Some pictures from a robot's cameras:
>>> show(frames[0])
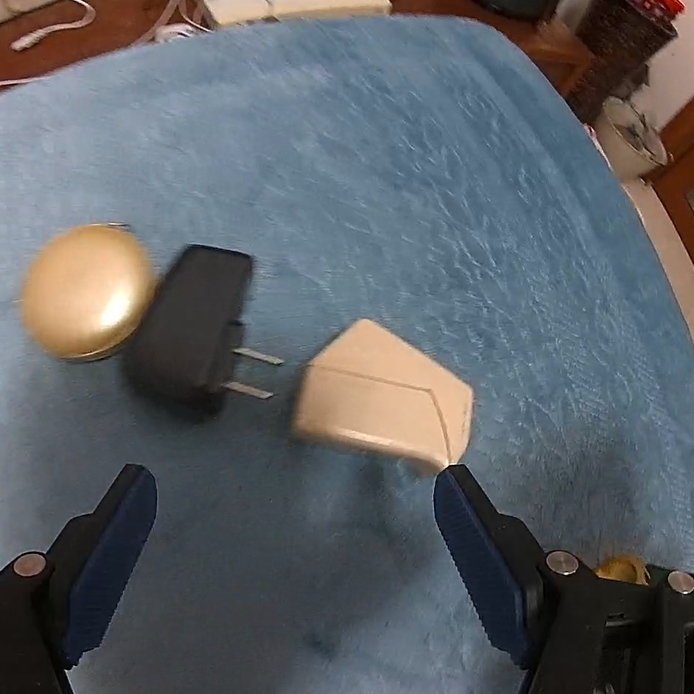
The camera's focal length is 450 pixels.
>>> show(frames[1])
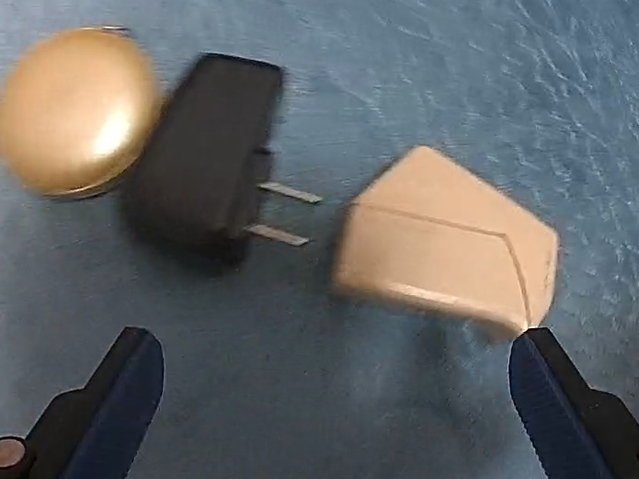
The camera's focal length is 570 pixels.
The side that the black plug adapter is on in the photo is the left.
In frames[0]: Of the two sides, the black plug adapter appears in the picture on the left.
